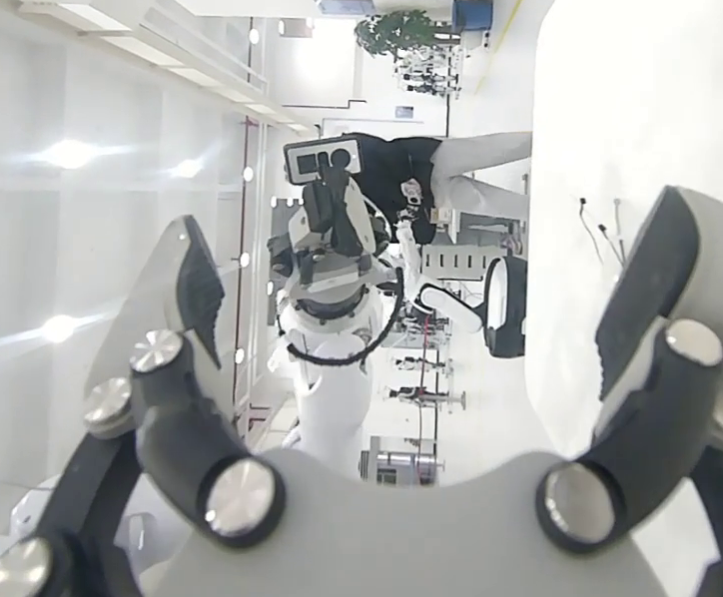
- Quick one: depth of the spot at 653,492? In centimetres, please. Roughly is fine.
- 7 centimetres.
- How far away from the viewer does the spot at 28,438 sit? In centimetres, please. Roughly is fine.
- 518 centimetres.
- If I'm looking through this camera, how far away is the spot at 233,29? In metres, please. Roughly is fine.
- 5.97 metres.
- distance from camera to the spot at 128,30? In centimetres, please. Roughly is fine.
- 461 centimetres.
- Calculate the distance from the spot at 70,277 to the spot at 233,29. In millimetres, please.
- 3852 millimetres.
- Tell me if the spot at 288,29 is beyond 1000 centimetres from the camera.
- No.
